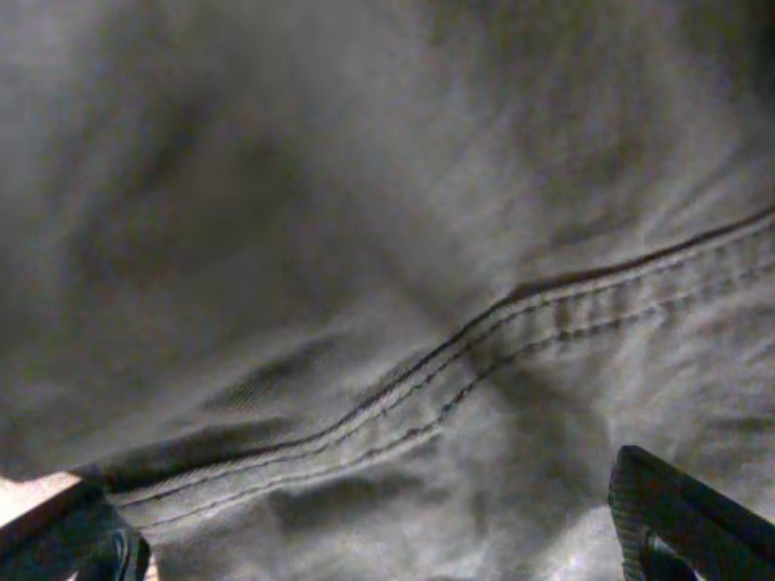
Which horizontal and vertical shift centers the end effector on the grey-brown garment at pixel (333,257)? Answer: left by 0.9 cm, up by 3.4 cm
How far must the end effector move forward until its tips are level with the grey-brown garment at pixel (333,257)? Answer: 2.3 cm
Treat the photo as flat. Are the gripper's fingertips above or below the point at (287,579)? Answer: above
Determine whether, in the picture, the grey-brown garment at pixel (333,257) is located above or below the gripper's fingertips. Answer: above
